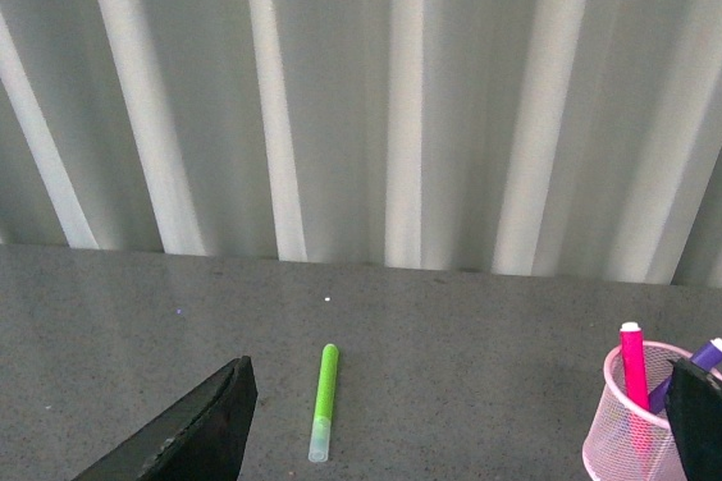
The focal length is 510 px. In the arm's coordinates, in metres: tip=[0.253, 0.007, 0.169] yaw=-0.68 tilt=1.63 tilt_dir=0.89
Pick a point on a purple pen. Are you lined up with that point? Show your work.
Purple pen: at (714, 351)
Going straight down, the gripper lands: below the image
Error right in the image ≈ 0.200 m
Error up in the image ≈ 0.198 m
Image right, in the arm's axes = (cos(yaw), sin(yaw)) = (cos(-0.68), sin(-0.68)) = (0.778, -0.629)
Image up, in the arm's axes = (-sin(yaw), cos(yaw)) = (0.629, 0.778)
Move = error right × image right + error up × image up = 0.200 × (0.778, -0.629) + 0.198 × (0.629, 0.778) = (0.280, 0.028) m
Target = tip + move = (0.253, 0.007) + (0.280, 0.028) = (0.533, 0.035) m
Length of the move = √(0.280² + 0.028²) = 0.281 m
Lined up (within 0.02 m)? 0.281 ≥ 0.02, so no
